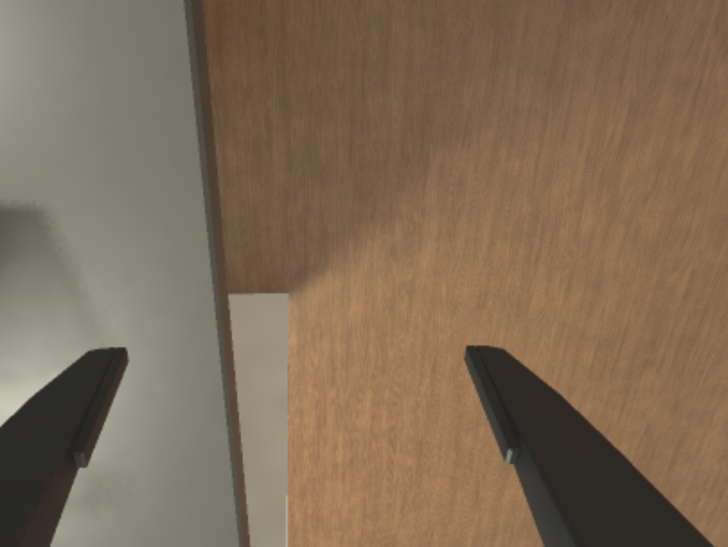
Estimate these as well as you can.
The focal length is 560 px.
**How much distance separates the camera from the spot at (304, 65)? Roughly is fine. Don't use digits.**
one hundred eight centimetres

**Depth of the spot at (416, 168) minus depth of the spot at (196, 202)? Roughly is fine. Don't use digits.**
one hundred centimetres

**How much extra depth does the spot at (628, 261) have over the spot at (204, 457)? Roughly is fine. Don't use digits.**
one hundred twelve centimetres

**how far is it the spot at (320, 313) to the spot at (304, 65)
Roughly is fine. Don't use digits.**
fifty-eight centimetres

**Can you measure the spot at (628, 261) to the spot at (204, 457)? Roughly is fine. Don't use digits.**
one hundred thirty-two centimetres

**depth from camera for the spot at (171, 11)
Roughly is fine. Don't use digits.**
seventeen centimetres

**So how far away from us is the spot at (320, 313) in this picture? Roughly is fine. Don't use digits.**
one hundred thirty-six centimetres

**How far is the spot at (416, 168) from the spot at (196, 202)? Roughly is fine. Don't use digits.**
one hundred four centimetres

